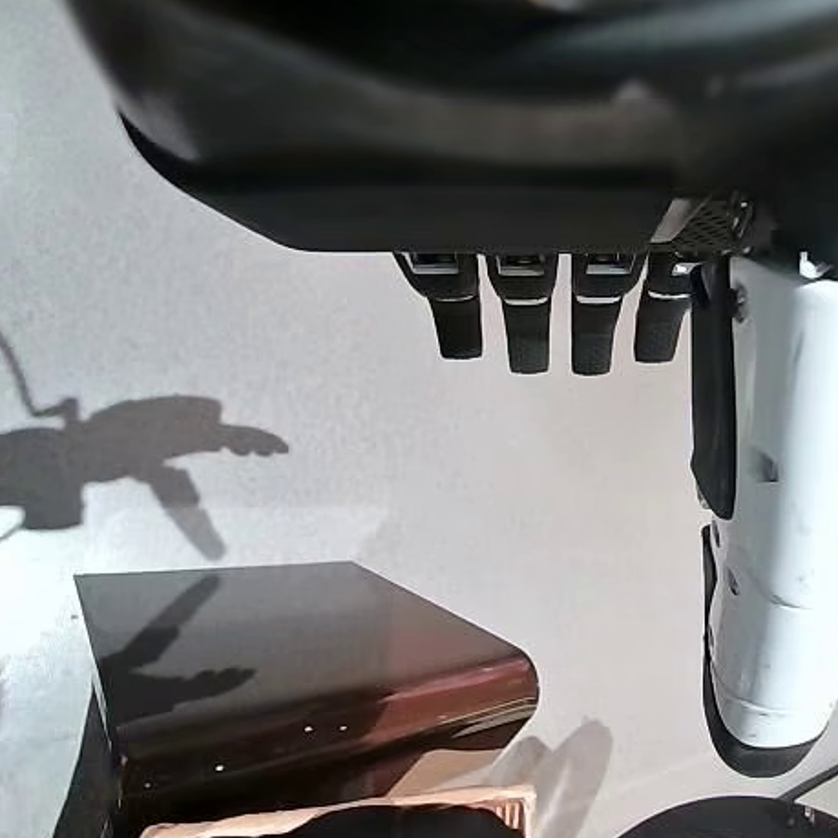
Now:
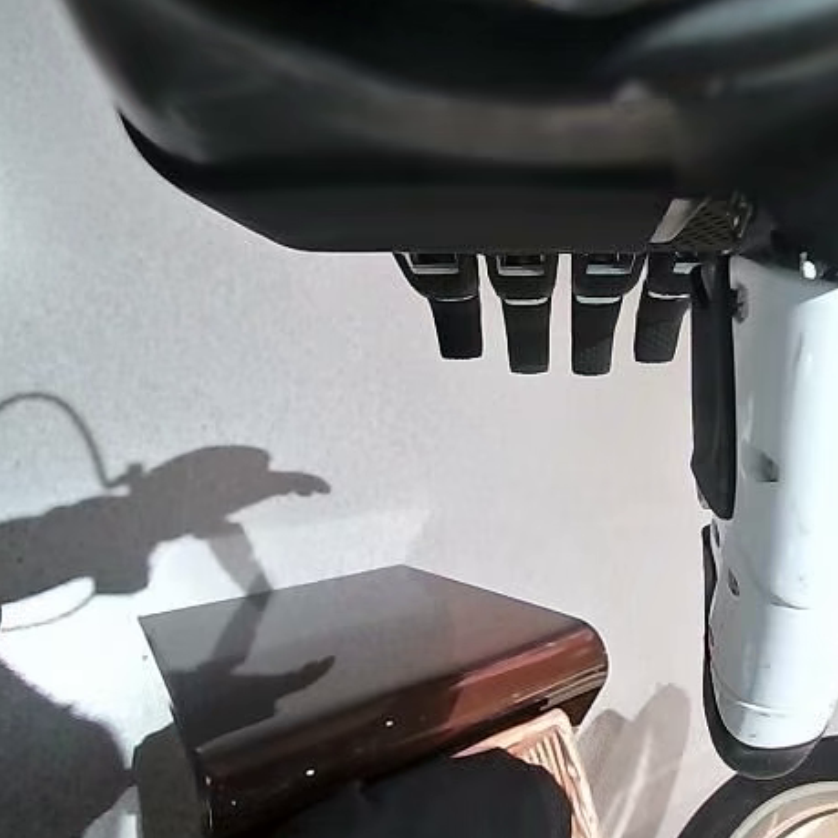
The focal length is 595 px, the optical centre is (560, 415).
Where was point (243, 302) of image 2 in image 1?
[239, 275]
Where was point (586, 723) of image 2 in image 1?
[509, 748]
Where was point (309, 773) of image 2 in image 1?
[218, 768]
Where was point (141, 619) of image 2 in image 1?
[76, 577]
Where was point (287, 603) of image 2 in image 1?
[227, 583]
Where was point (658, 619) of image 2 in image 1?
[595, 653]
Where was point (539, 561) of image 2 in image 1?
[488, 578]
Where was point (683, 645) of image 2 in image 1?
[615, 682]
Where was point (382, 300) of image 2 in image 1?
[378, 296]
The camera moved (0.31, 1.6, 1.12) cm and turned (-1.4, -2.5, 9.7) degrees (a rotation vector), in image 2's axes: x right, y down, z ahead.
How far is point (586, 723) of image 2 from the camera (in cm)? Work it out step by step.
Same point in image 1: (509, 748)
Lens distortion: small
Without the rotation = (509, 748) rotated by (1.4, 2.5, -9.7) degrees = (590, 731)
Shift in y = 731 − 723 = 8 px, too small to triangulate
Depth ≈ 93.2 cm
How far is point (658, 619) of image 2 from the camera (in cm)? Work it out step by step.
Same point in image 1: (595, 653)
Lens distortion: small
Without the rotation = (595, 653) rotated by (1.4, 2.5, -9.7) degrees = (659, 626)
Shift in y = 626 − 619 = 7 px, too small to triangulate
Depth ≈ 106.5 cm
